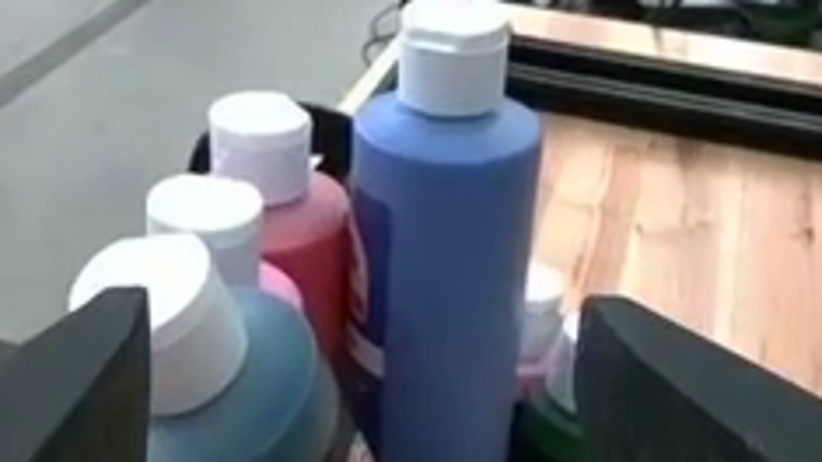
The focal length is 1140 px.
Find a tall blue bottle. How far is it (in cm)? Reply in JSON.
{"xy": [442, 134], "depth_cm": 28.3}
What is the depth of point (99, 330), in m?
0.095
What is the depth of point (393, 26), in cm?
317.5
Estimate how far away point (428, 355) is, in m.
0.303
